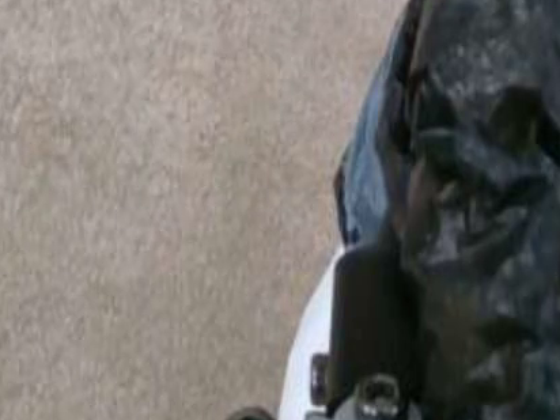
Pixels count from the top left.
depth of pixel (7,148)
about 51.0 centimeters

What's the camera depth reading for pixel (261,82)?
about 56.0 centimeters

Tell me how far into the scene pixel (192,248) sits, measured from the camera.
about 49.1 centimeters

What's the depth of pixel (170,34) in this frame?
about 56.9 centimeters

Camera distance of pixel (137,37)?
about 56.4 centimeters

Quick check: how far is pixel (261,82) from pixel (170,34)?
about 8.0 centimeters

